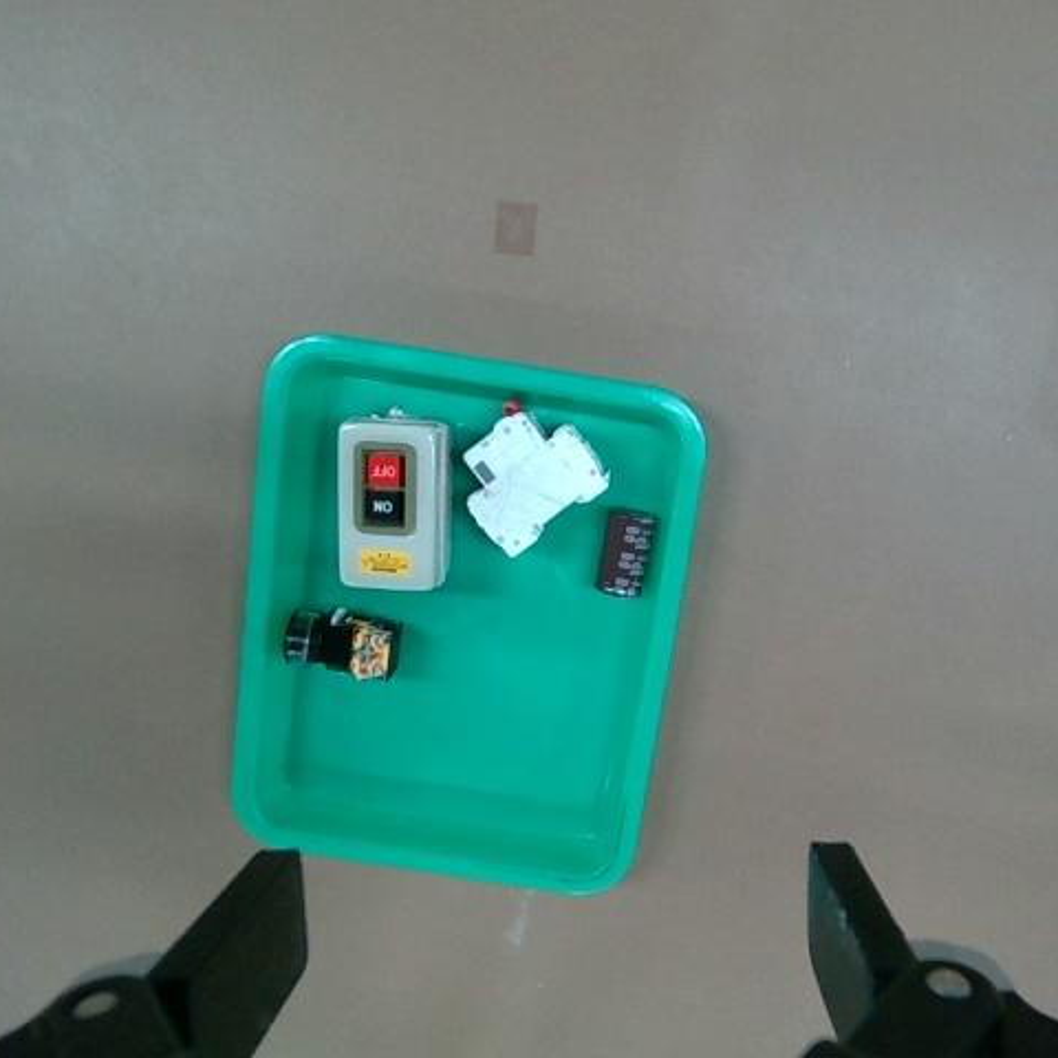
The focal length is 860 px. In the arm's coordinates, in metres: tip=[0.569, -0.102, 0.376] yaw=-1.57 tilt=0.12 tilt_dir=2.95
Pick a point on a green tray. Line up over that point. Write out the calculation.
Green tray: at (499, 761)
Going straight down, the gripper lands at: (612, 517)
Gap right in the picture ≈ -0.080 m
Gap up in the picture ≈ -0.170 m
Picture right, in the arm's axes = (cos(yaw), sin(yaw)) = (cos(-1.57), sin(-1.57)) = (0.001, -1.000)
Picture up, in the arm's axes = (-sin(yaw), cos(yaw)) = (1.000, 0.001)
Move = gap right · picture right + gap up · picture up = -0.080 · (0.001, -1.000) + (-0.170) · (1.000, 0.001) = (-0.170, 0.080) m
Target = tip + move = (0.569, -0.102) + (-0.170, 0.080) = (0.399, -0.022) m
Length of the move = √((-0.170)² + 0.080²) = 0.188 m
Lined up already (within 0.02 m)? 0.188 ≥ 0.02, so no
